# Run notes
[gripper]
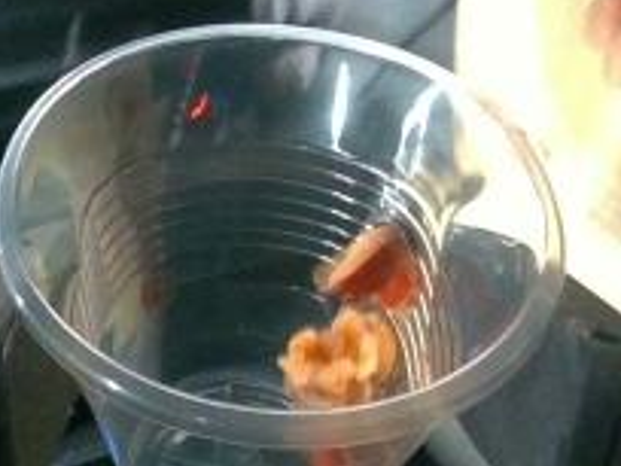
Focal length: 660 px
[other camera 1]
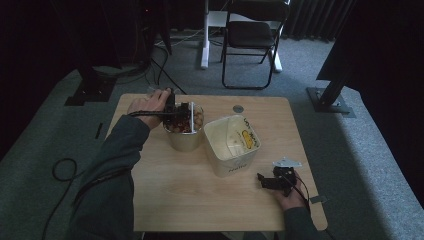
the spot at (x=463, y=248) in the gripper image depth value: 0.100 metres
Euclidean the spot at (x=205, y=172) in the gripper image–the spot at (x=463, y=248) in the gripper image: 0.051 metres
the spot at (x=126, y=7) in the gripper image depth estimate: 1.862 metres
